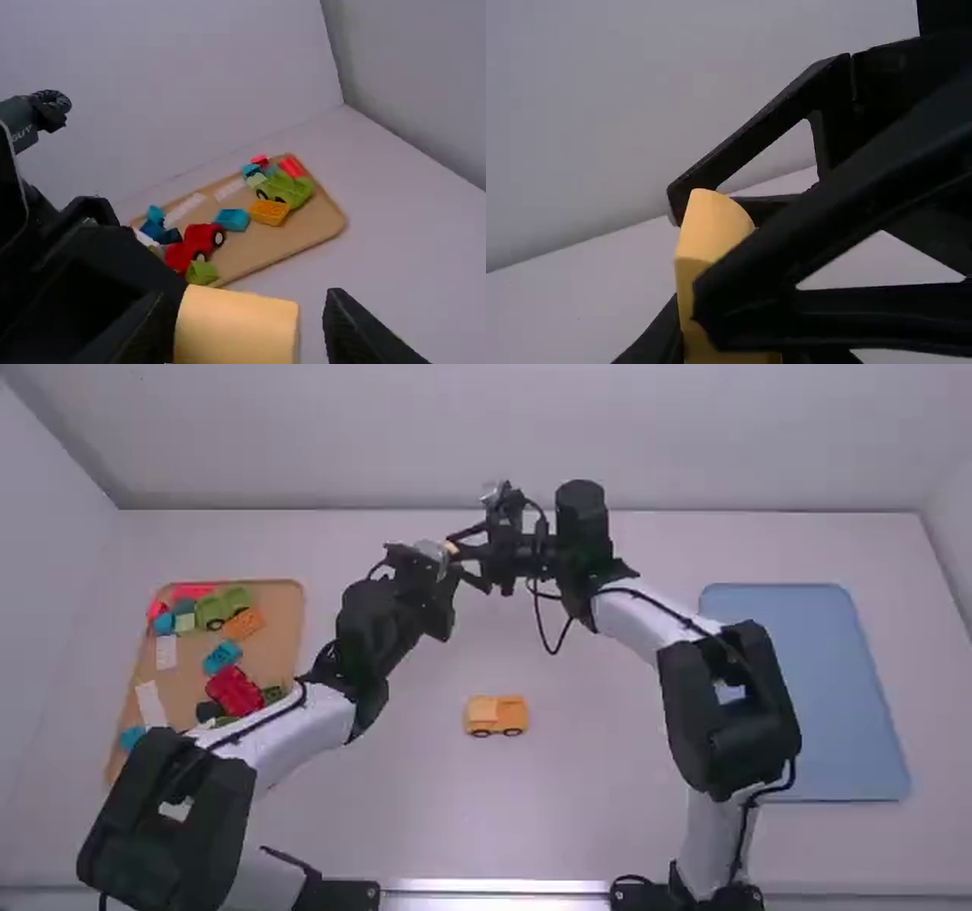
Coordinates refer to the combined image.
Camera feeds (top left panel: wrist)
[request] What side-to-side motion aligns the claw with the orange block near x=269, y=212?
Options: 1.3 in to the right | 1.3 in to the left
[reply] 1.3 in to the right
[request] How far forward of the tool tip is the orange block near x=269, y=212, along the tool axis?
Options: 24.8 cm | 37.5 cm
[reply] 37.5 cm
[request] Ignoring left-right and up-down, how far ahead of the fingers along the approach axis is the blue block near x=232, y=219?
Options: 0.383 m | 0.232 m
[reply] 0.383 m
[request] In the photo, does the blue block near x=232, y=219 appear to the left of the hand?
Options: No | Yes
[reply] Yes
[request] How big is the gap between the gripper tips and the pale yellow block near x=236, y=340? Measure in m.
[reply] 0.015 m
